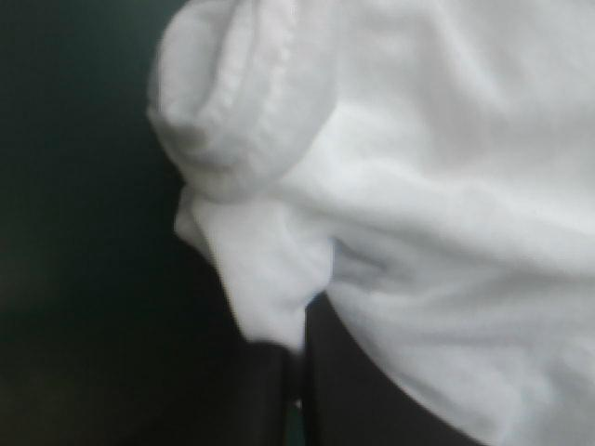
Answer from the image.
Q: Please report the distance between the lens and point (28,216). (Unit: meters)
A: 0.110 m from the camera.
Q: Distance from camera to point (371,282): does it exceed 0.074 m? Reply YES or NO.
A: YES
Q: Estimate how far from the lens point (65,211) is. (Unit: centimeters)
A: Close to 11.2 cm.
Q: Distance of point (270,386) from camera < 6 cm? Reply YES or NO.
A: NO
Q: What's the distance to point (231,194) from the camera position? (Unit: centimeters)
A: It's about 8.5 cm away.
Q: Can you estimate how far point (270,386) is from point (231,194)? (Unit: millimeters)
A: Best guess: 34 mm.
